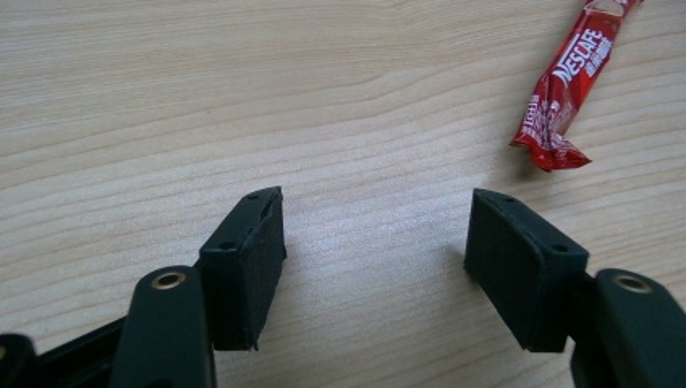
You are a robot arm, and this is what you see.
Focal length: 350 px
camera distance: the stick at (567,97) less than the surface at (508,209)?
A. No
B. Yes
A
